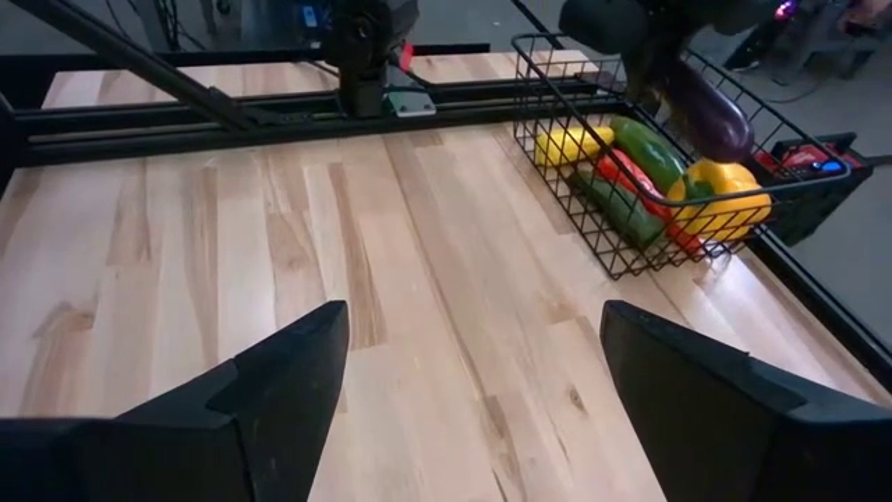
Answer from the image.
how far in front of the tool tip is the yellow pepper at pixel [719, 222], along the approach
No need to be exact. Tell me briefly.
Approximately 32 centimetres.
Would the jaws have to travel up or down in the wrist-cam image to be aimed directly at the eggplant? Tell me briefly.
Go up.
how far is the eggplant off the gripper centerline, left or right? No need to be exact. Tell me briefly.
Looks like 21 centimetres right.
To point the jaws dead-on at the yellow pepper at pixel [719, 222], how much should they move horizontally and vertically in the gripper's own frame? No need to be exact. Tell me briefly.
It's 26 centimetres right and 7 centimetres down.
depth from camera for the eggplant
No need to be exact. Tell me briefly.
About 36 centimetres from the camera.
